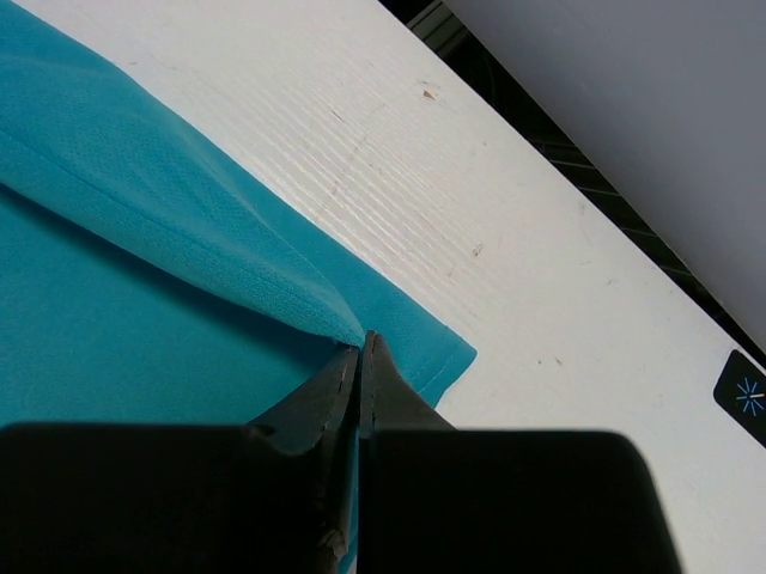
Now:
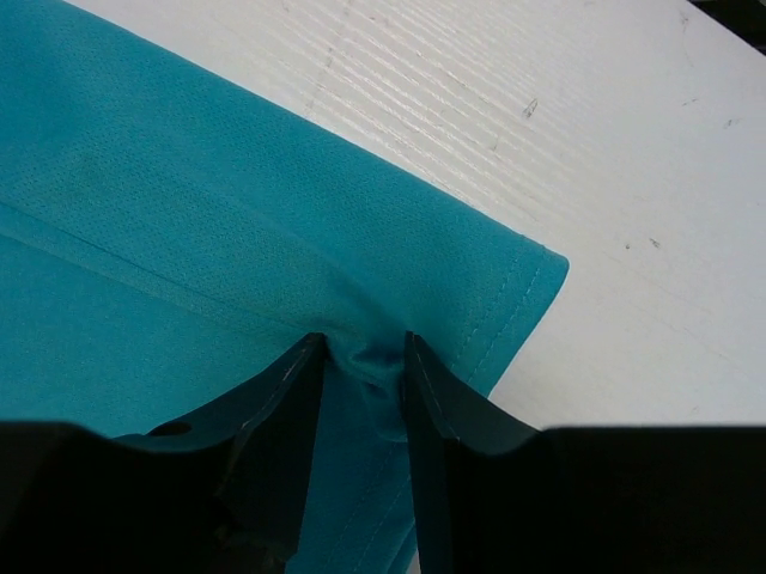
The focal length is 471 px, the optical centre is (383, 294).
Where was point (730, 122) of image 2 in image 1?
[610, 282]
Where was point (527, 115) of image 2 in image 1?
[474, 254]
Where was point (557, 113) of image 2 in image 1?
[496, 256]
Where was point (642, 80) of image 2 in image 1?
[554, 243]
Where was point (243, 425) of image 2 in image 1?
on the gripper
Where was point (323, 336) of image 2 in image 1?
moved
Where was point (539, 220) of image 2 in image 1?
[477, 334]
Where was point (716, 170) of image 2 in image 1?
[601, 314]
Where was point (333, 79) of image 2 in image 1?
[335, 204]
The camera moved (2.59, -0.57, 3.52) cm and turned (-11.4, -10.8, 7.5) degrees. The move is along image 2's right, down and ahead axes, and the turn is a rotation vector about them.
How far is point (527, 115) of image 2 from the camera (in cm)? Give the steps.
Match in image 1: (474, 254)
Lens distortion: small
Without the rotation = (474, 254) rotated by (11.4, 10.8, -7.5) degrees = (564, 132)
Shift in x = 564 - 527 = 37 px
Pixels from centre = 564 - 383 = 181 px
Depth = (focal length * move right - pixels from centre * move ahead) / shift = (471 * 2.59 - 181 * 3.52) / 37 = (1219.89 - 637.12) / 37 = 582.77 / 37 = 15.8 cm
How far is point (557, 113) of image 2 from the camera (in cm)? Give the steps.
Match in image 1: (496, 256)
Lens distortion: small
Without the rotation = (496, 256) rotated by (11.4, 10.8, -7.5) degrees = (589, 130)
Shift in x = 589 - 557 = 32 px
Pixels from centre = 589 - 383 = 206 px
Depth = (focal length * move right - pixels from centre * move ahead) / shift = (471 * 2.59 - 206 * 3.52) / 32 = (1219.89 - 725.12) / 32 = 494.77 / 32 = 15.5 cm
